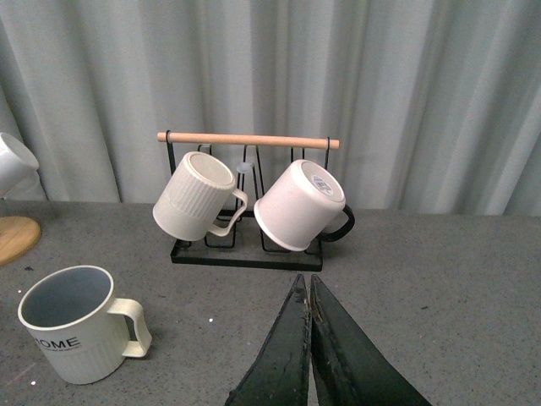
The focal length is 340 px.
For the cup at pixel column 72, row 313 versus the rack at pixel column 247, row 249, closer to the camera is the cup.
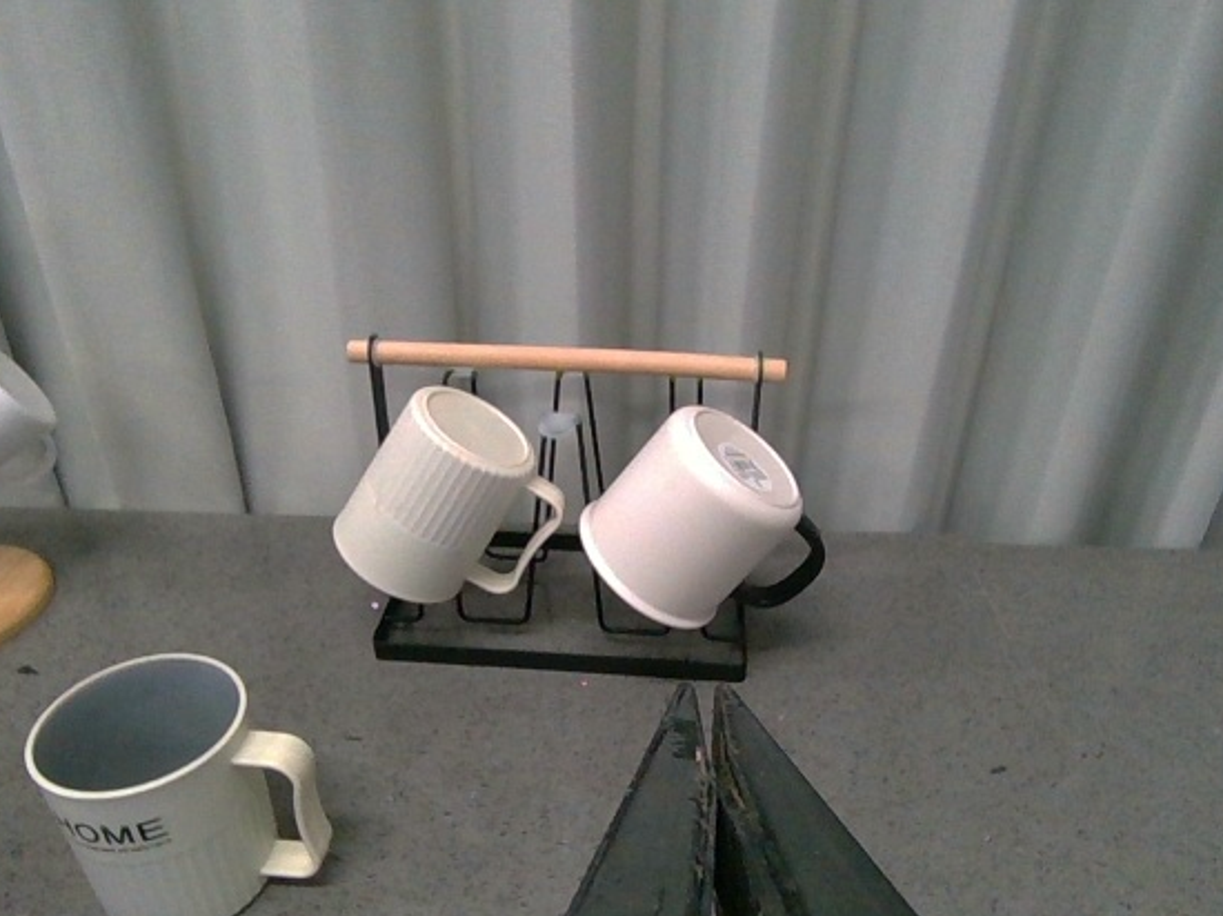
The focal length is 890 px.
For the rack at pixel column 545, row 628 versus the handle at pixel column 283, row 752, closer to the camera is the handle.
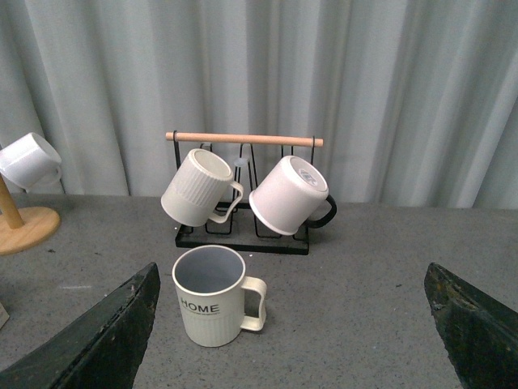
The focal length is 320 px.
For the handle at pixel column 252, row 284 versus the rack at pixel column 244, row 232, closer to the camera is the handle.
